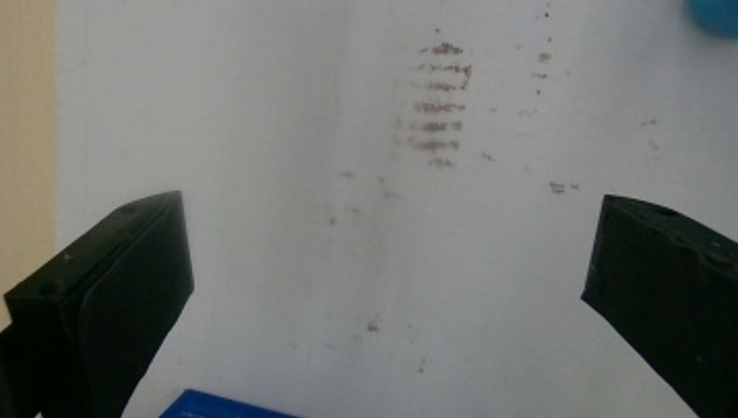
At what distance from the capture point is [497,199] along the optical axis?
27.5 cm

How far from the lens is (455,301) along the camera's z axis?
29.0cm

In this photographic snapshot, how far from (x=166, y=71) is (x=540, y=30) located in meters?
0.233

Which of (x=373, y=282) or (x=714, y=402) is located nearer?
(x=714, y=402)

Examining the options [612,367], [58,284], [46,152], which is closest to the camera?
[58,284]

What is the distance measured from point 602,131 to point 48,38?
1.255 ft

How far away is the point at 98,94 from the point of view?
29.7 cm

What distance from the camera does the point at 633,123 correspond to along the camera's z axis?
0.257 metres

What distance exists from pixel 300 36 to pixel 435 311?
19.3 centimetres

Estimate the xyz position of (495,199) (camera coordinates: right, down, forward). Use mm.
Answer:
(75, -6, 275)

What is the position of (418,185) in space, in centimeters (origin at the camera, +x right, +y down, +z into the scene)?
(3.0, -1.5, 27.9)

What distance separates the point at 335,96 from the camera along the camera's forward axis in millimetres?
276

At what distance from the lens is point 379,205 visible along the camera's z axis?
28.5 cm

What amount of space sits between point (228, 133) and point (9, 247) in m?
0.230

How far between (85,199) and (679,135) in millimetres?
383

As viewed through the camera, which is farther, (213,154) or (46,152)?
(46,152)

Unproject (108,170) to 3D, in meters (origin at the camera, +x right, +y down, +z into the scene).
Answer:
(-0.185, -0.027, 0.307)

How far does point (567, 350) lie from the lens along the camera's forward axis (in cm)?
28.6

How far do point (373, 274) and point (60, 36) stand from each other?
0.883 feet

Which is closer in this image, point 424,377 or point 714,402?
point 714,402

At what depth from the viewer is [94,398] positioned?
2.53 inches

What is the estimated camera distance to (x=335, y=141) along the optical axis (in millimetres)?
281

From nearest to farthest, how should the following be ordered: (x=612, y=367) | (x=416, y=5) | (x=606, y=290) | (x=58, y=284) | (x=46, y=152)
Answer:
1. (x=58, y=284)
2. (x=606, y=290)
3. (x=416, y=5)
4. (x=612, y=367)
5. (x=46, y=152)
